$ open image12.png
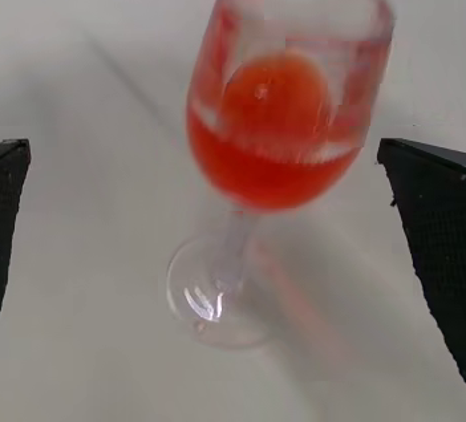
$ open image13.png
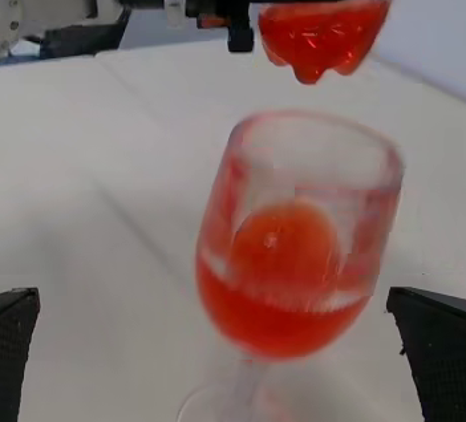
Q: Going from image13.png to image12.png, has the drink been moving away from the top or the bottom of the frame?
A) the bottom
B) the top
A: A
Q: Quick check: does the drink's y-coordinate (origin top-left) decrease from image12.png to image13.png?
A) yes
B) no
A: B
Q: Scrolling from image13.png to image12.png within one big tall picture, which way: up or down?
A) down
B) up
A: A
